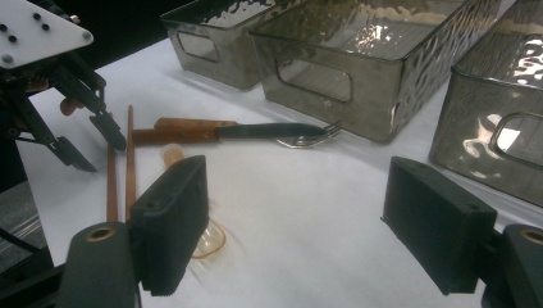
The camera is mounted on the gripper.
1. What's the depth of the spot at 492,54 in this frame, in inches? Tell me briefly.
The camera is separated from the spot at 492,54 by 9 in.
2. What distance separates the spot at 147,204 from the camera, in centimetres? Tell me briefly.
In this image, the depth of the spot at 147,204 is roughly 7 cm.
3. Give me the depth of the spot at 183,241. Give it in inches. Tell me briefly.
From the viewpoint of this photo, the spot at 183,241 is 3 in away.
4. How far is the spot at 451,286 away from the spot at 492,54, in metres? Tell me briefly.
Measured in 3D, the distance from the spot at 451,286 to the spot at 492,54 is 0.23 m.
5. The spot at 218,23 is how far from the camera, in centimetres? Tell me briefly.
The spot at 218,23 has a depth from the camera of 44 cm.
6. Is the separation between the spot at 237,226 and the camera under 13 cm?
No.
